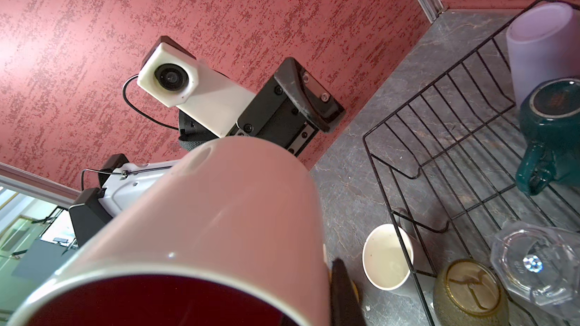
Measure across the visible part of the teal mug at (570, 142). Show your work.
Real span ≈ 12.4 cm
Edges: (569, 185), (572, 77)
Apparent span = sqrt((572 - 569)^2 + (185 - 77)^2) = 108 px
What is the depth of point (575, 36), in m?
0.270
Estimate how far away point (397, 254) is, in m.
0.369
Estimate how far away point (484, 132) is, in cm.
42.5
